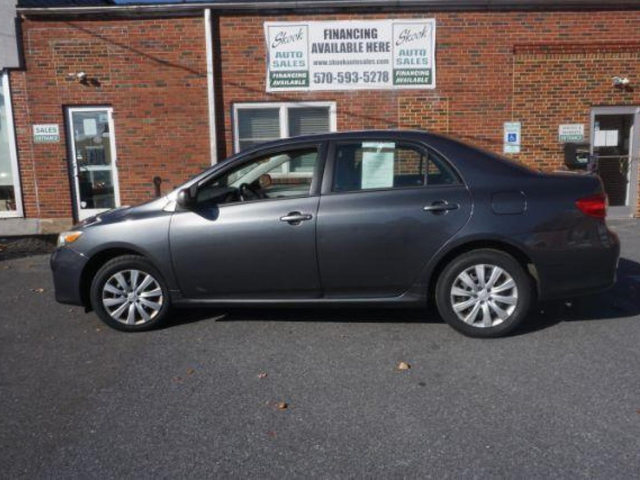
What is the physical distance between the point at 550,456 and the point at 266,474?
1376mm

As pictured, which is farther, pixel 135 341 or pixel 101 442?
pixel 135 341

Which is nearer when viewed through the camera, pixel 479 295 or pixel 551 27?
pixel 479 295

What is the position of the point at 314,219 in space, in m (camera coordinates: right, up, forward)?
(-0.05, 0.16, 4.51)

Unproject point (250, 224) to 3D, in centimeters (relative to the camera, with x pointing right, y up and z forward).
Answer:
(-56, 13, 459)

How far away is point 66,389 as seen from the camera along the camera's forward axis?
3.78 metres

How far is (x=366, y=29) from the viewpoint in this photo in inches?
394

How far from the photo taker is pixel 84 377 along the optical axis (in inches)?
157

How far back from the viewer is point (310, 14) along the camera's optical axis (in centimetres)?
1008

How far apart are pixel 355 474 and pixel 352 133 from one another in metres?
2.90

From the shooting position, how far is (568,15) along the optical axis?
32.9ft

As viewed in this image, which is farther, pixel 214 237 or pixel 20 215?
pixel 20 215

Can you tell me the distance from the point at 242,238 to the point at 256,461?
210cm

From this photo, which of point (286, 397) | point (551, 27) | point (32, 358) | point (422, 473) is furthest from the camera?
point (551, 27)

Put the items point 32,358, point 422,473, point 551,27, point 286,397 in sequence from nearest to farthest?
point 422,473
point 286,397
point 32,358
point 551,27

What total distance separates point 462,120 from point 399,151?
6.06 meters

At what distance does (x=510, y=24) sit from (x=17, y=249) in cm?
914

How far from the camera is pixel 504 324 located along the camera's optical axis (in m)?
4.43

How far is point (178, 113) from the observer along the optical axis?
33.9ft

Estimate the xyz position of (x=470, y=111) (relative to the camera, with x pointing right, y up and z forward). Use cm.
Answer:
(271, 230, 1022)

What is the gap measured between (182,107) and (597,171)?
762cm

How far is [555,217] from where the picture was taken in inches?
172

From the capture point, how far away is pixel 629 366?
385cm
